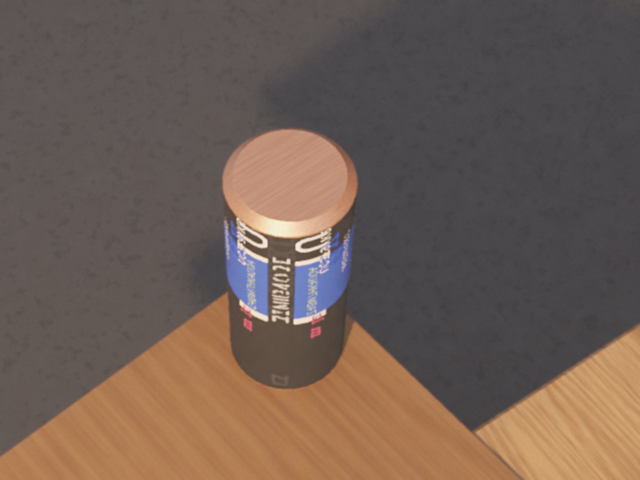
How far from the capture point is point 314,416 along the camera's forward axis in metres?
0.639

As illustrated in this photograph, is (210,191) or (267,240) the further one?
(210,191)

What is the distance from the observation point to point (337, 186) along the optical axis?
1.790 ft

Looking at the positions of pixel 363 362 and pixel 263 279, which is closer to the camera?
pixel 263 279

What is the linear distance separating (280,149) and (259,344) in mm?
100

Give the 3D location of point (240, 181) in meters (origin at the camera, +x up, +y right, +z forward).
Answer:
(0.023, -0.031, 0.546)

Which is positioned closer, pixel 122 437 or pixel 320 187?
pixel 320 187

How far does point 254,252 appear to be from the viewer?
552 millimetres

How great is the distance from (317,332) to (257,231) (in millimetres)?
81

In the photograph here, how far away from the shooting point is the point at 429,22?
69.02 inches

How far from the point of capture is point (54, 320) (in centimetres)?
149.8

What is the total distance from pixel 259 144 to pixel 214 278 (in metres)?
0.985

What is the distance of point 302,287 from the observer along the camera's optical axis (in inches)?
22.38

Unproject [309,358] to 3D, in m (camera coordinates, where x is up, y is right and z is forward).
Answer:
(-0.052, -0.005, 0.620)

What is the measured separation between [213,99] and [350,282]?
0.302 m

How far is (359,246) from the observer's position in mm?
1562

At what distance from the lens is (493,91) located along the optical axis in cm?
169.4

